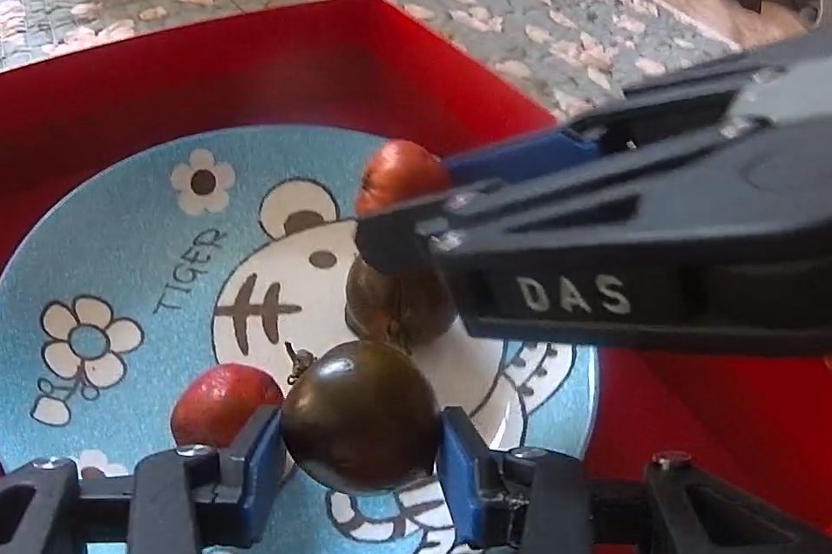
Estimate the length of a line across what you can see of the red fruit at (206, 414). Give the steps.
True size ≈ 3.4 cm
Edges: (174, 439), (265, 372)
Size in pixels = sqrt((265 - 174)^2 + (439 - 372)^2) = 113 px
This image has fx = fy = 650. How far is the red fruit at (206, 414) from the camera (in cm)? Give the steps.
Distance from the camera = focal length * true size / size in pixels = 650 * 3.4 / 113 = 19.6 cm
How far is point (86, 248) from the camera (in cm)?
23.4
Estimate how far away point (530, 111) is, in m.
0.260
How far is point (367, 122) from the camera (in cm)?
33.8
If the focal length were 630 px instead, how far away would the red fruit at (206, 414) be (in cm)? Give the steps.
Distance from the camera = focal length * true size / size in pixels = 630 * 3.4 / 113 = 19.0 cm
